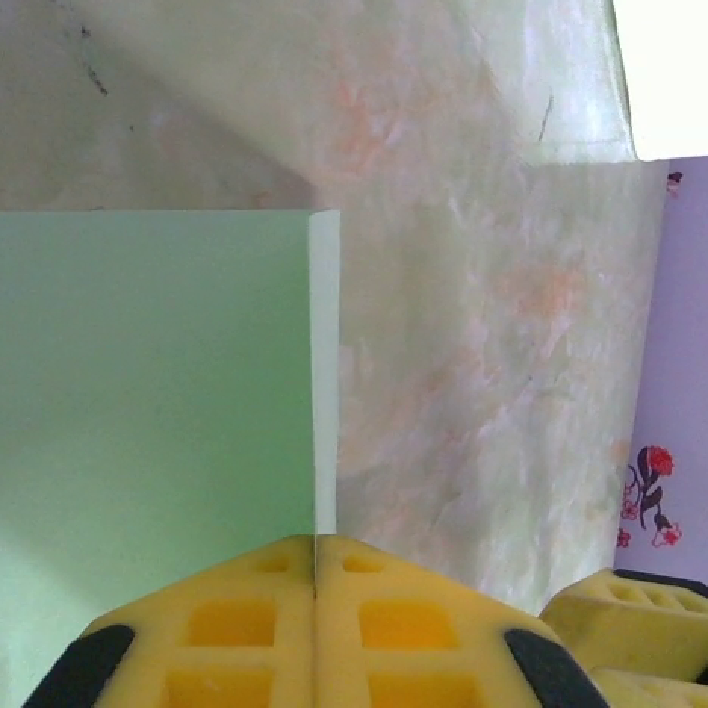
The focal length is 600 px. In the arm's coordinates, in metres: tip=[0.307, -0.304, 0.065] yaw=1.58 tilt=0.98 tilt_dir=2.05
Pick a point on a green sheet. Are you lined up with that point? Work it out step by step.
Green sheet: pixel (138, 359)
Going straight down, the gripper lands at: (132, 467)
Error right in the picture ≈ 0.002 m
Error up in the picture ≈ 0.023 m
Picture right, in the arm's axes = (cos(yaw), sin(yaw)) = (cos(1.58), sin(1.58)) = (-0.009, 1.000)
Picture up, in the arm's axes = (-sin(yaw), cos(yaw)) = (-1.000, -0.009)
Move = error right × picture right + error up × picture up = 0.002 × (-0.009, 1.000) + 0.023 × (-1.000, -0.009) = (-0.023, 0.002) m
Goal = tip + move = (0.307, -0.304) + (-0.023, 0.002) = (0.284, -0.302) m
Length of the move = √((-0.023)² + 0.002²) = 0.023 m
Lined up (within 0.02 m)? 0.023 ≥ 0.02, so no
